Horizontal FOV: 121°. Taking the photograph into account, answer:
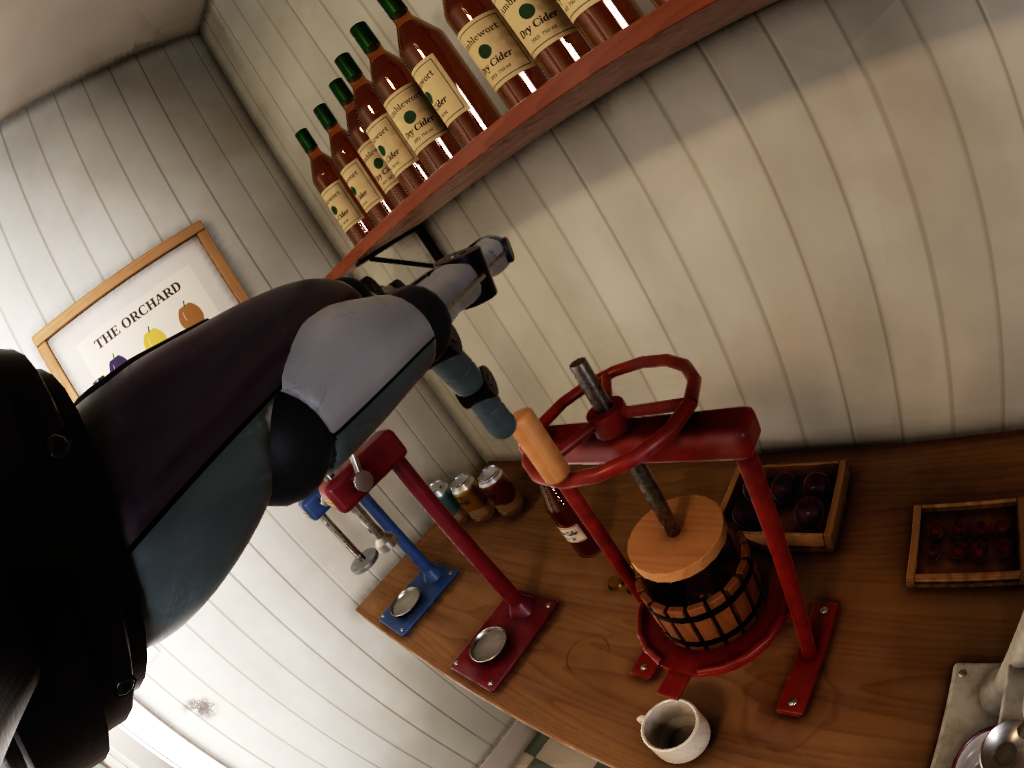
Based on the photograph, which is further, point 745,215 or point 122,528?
point 745,215

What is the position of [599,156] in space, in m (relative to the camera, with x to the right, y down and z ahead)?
(0.131, -0.340, 0.662)

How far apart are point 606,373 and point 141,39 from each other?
4.974ft

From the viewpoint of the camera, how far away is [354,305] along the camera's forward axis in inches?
4.05

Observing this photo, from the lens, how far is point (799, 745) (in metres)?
0.36

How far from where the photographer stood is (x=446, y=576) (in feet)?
3.38

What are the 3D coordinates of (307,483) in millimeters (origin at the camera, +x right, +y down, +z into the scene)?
(-36, 18, 79)

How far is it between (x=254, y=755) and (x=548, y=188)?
1.50 metres

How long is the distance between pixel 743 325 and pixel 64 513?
0.78m

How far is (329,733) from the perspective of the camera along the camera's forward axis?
102.8 cm

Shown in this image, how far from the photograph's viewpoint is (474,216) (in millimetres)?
888

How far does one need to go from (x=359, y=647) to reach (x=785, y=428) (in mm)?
1163

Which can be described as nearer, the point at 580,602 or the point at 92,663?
the point at 92,663

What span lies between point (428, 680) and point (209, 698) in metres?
0.64

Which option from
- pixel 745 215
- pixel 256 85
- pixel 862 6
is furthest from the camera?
pixel 256 85

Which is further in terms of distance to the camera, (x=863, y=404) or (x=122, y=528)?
(x=863, y=404)

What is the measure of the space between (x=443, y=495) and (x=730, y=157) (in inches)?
38.42

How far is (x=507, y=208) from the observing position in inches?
32.66

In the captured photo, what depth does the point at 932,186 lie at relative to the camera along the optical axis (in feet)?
1.29

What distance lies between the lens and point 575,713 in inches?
22.58

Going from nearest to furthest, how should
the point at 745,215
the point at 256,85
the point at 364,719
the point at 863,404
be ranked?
1. the point at 745,215
2. the point at 863,404
3. the point at 256,85
4. the point at 364,719

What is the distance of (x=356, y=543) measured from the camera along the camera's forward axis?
1190 millimetres

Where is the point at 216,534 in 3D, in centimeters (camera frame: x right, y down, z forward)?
(-4.2, 2.1, 5.7)
